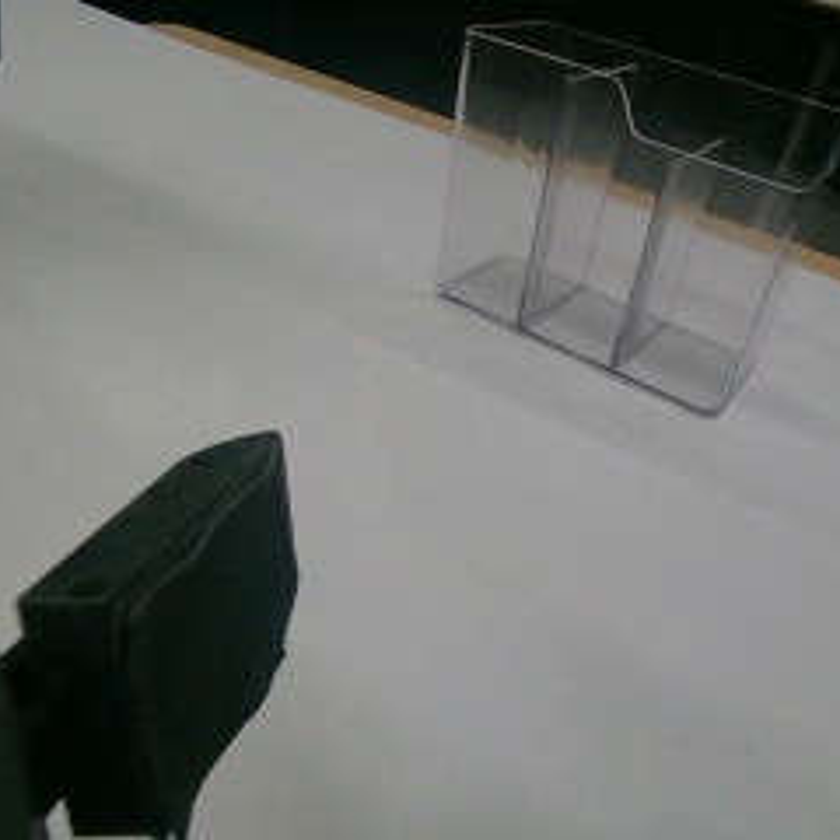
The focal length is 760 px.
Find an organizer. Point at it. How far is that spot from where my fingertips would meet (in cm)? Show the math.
Where the fingertips would meet: at (594, 464), depth ≈ 11.2 cm
Organizer: at (642, 166), depth ≈ 24.6 cm
Ahead = object depth − fingertip depth = 24.6 − 11.2 = 13.4 cm
Right of the fingertips ≈ 2.6 cm
Down from the fingertips ≈ -8.8 cm
Distance = √(ahead² + right² + down²) = √(13.4² + 2.6² + (-8.8)²) = 16.2 cm
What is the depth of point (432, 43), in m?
1.653
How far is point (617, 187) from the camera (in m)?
0.254
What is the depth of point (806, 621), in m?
0.207
